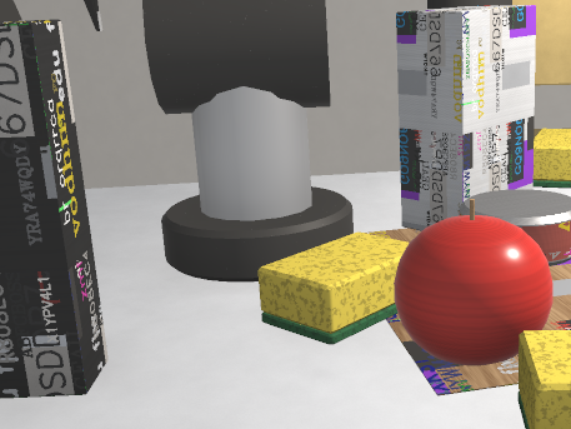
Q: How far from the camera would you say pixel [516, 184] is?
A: Pixel [516, 184] sits about 25.7 in away.
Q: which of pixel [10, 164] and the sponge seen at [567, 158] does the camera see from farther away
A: The farther one is the sponge seen at [567, 158].
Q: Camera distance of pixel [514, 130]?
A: 25.2 in or so.
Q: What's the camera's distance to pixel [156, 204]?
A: Looks like 30.8 in.
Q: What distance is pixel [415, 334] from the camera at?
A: Around 15.8 in.
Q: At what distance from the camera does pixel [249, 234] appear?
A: Depth: 21.5 in.
